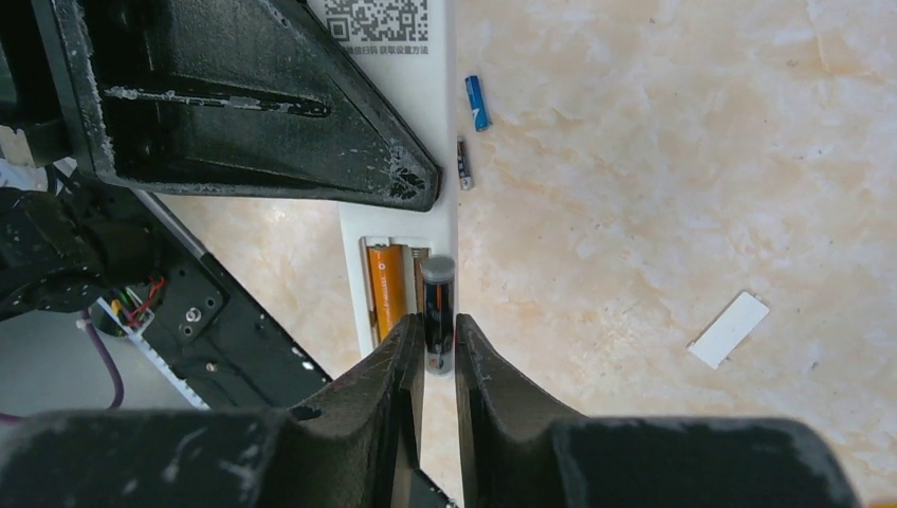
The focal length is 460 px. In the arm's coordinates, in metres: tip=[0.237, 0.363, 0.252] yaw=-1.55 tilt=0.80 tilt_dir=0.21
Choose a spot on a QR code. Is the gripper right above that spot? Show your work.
QR code: pixel (363, 20)
Going straight down, the gripper lands at: (436, 320)
Error right in the picture: about -0.011 m
Error up in the picture: about 0.080 m
Picture right, in the arm's axes = (cos(yaw), sin(yaw)) = (cos(-1.55), sin(-1.55)) = (0.021, -1.000)
Picture up, in the arm's axes = (-sin(yaw), cos(yaw)) = (1.000, 0.021)
Move = error right * picture right + error up * picture up = -0.011 * (0.021, -1.000) + 0.080 * (1.000, 0.021) = (0.080, 0.013) m
Target = tip + move = (0.237, 0.363) + (0.080, 0.013) = (0.317, 0.376) m
Length of the move = sqrt(0.080^2 + 0.013^2) = 0.081 m
Lined up (within 0.02 m)? 0.081 >= 0.02, so no
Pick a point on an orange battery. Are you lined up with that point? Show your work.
Orange battery: pixel (384, 256)
Going straight down, the gripper lands at: (436, 320)
Error right in the picture: about -0.017 m
Error up in the picture: about 0.021 m
Picture right, in the arm's axes = (cos(yaw), sin(yaw)) = (cos(-1.55), sin(-1.55)) = (0.021, -1.000)
Picture up, in the arm's axes = (-sin(yaw), cos(yaw)) = (1.000, 0.021)
Move = error right * picture right + error up * picture up = -0.017 * (0.021, -1.000) + 0.021 * (1.000, 0.021) = (0.021, 0.017) m
Target = tip + move = (0.237, 0.363) + (0.021, 0.017) = (0.258, 0.380) m
Length of the move = sqrt(0.021^2 + 0.017^2) = 0.027 m
Lined up (within 0.02 m)? 0.027 >= 0.02, so no
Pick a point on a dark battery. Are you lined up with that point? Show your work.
Dark battery: pixel (437, 267)
Going straight down, the gripper lands at: (436, 320)
Error right in the picture: about 0.003 m
Error up in the picture: about 0.020 m
Picture right, in the arm's axes = (cos(yaw), sin(yaw)) = (cos(-1.55), sin(-1.55)) = (0.021, -1.000)
Picture up, in the arm's axes = (-sin(yaw), cos(yaw)) = (1.000, 0.021)
Move = error right * picture right + error up * picture up = 0.003 * (0.021, -1.000) + 0.020 * (1.000, 0.021) = (0.020, -0.003) m
Target = tip + move = (0.237, 0.363) + (0.020, -0.003) = (0.257, 0.360) m
Length of the move = sqrt(0.020^2 + (-0.003)^2) = 0.02022 m
Lined up (within 0.02 m)? 0.02022 >= 0.02, so no
